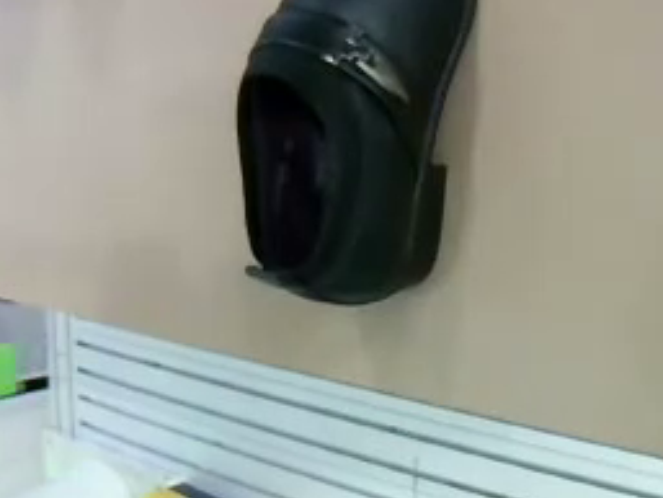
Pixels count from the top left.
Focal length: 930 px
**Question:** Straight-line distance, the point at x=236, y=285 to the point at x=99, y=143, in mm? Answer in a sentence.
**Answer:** The 3D distance between the point at x=236, y=285 and the point at x=99, y=143 comes to 182 mm.

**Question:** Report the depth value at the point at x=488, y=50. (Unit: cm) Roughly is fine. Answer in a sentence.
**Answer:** The z-distance from the camera to the point at x=488, y=50 is 48 cm.

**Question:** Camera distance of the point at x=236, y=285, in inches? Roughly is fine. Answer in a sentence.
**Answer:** Measured from the camera, the point at x=236, y=285 is 24 in away.

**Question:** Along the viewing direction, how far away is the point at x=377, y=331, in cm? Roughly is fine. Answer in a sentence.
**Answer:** From where the picture was taken, the point at x=377, y=331 is about 54 cm away.

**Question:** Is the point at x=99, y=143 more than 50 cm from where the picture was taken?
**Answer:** Yes.

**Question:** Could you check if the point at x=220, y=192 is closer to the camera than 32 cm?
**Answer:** No.

